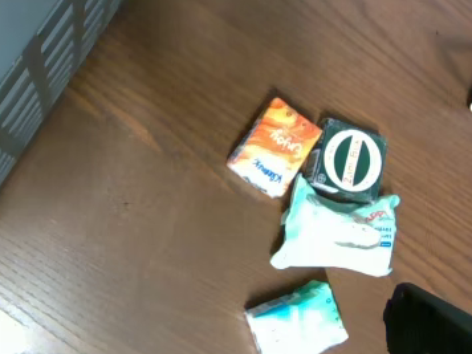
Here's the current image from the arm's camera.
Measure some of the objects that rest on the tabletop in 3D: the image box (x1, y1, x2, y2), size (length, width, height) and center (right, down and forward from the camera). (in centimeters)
- teal white snack packet: [270, 178, 400, 277]; [10.5, 7.4, 3.7]; [8.6, 4.7, 40.1] cm

